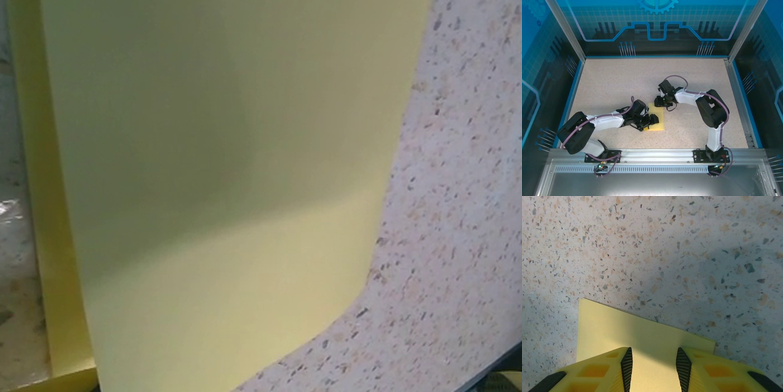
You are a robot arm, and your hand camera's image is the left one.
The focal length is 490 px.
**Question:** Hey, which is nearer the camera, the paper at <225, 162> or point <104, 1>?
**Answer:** Point <104, 1> is in front.

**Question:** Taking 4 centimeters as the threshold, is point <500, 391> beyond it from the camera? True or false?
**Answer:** True.

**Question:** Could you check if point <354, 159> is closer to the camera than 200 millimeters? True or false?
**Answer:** True.

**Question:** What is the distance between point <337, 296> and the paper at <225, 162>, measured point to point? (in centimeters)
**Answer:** Best guess: 7.0 centimeters.

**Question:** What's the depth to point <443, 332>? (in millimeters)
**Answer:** 227 millimeters, roughly.

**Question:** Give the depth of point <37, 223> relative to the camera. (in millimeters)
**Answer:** Roughly 86 millimeters.

